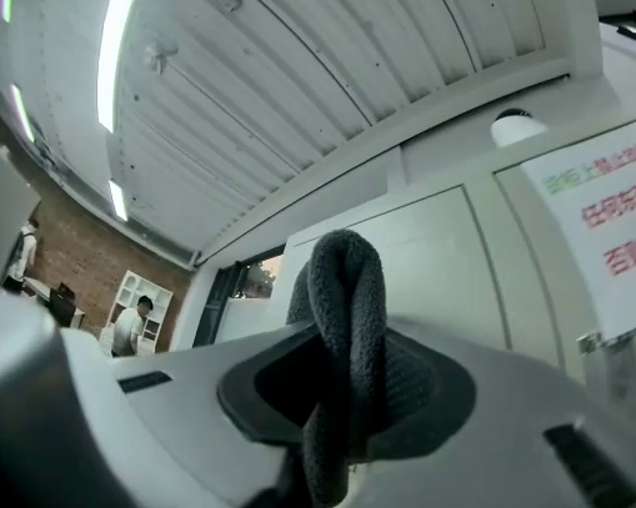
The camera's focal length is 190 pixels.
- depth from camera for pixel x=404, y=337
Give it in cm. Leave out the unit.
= 8.2
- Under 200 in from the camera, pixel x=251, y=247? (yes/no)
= yes
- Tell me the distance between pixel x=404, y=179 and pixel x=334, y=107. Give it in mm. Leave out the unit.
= 690
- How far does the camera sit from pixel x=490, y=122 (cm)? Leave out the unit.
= 53.4
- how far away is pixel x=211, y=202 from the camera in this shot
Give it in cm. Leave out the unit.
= 223.6
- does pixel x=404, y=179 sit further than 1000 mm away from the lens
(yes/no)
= no
